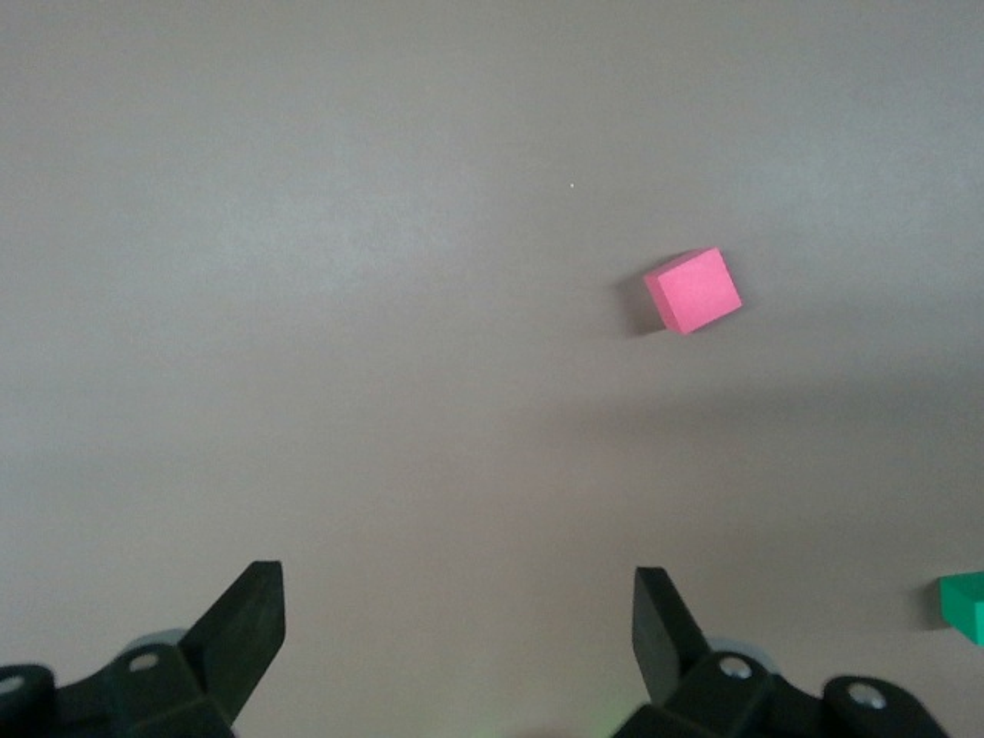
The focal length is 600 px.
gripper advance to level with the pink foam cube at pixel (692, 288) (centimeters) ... 38.5
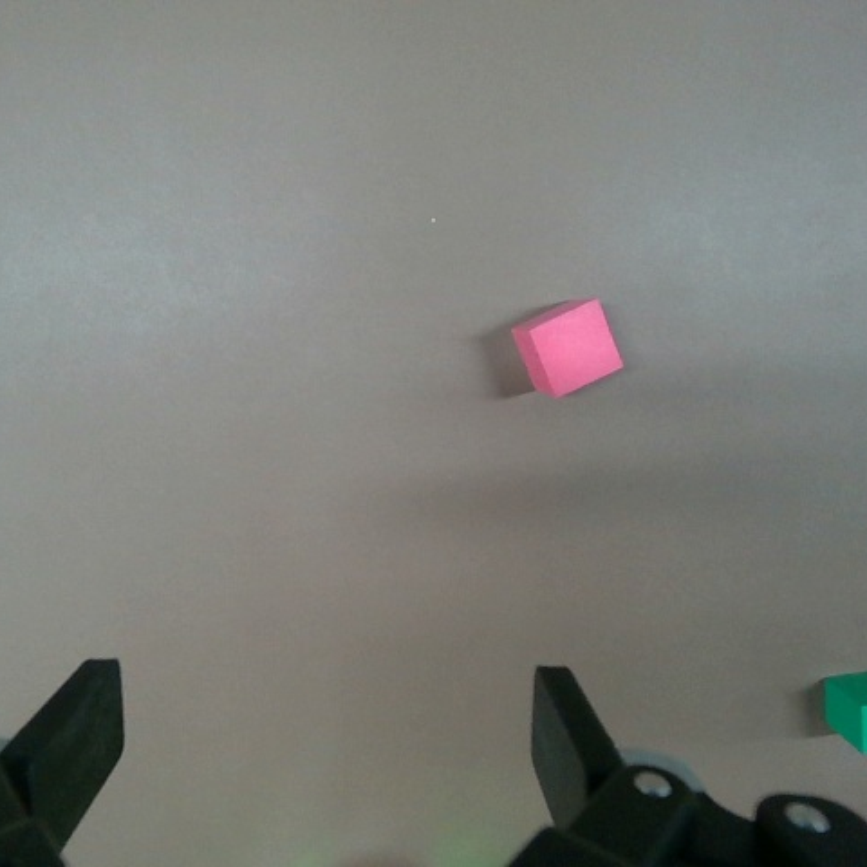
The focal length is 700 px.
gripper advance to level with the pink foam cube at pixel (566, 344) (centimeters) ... 39.7
